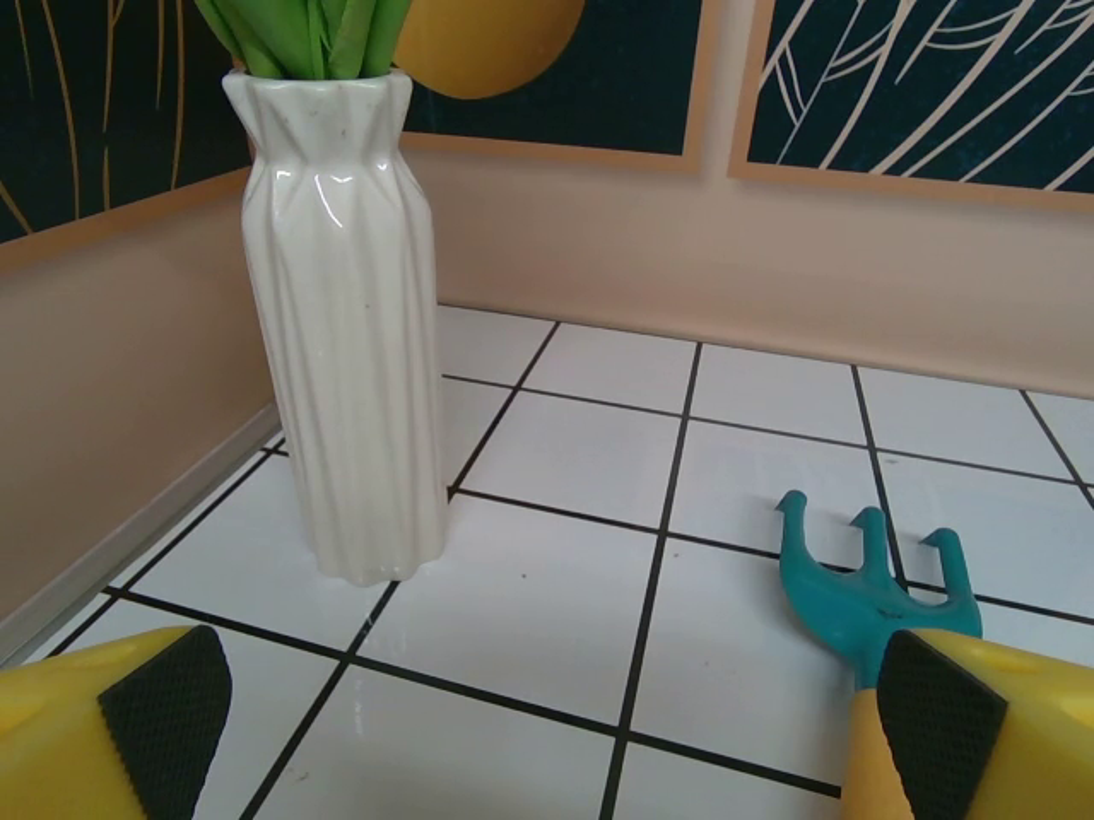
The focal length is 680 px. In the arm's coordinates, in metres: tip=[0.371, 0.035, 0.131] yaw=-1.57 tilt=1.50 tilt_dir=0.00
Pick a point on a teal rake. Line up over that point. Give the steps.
Teal rake: at (876, 581)
Going straight down, the gripper lands: below the image
Gap right in the image ~ 0.124 m
Gap up in the image ~ 0.120 m
Image right, in the arm's axes = (cos(yaw), sin(yaw)) = (cos(-1.57), sin(-1.57)) = (0.001, -1.000)
Image up, in the arm's axes = (-sin(yaw), cos(yaw)) = (1.000, 0.001)
Move = gap right * image right + gap up * image up = 0.124 * (0.001, -1.000) + 0.120 * (1.000, 0.001) = (0.120, -0.124) m
New position = tip + move = (0.371, 0.035) + (0.120, -0.124) = (0.491, -0.089) m
Length of the move = sqrt(0.120**2 + (-0.124)**2) = 0.173 m
Lined up already (within 0.02 m)? 0.173 >= 0.02, so no
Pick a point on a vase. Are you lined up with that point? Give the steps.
Vase: at (351, 325)
Going straight down, the gripper lands: below the image
Gap right in the image ~ -0.061 m
Gap up in the image ~ 0.128 m
Image right, in the arm's axes = (cos(yaw), sin(yaw)) = (cos(-1.57), sin(-1.57)) = (0.001, -1.000)
Image up, in the arm's axes = (-sin(yaw), cos(yaw)) = (1.000, 0.001)
Move = gap right * image right + gap up * image up = -0.061 * (0.001, -1.000) + 0.128 * (1.000, 0.001) = (0.128, 0.061) m
New position = tip + move = (0.371, 0.035) + (0.128, 0.061) = (0.499, 0.096) m
Length of the move = sqrt(0.128**2 + 0.061**2) = 0.142 m
Lined up (within 0.02 m)? 0.142 >= 0.02, so no
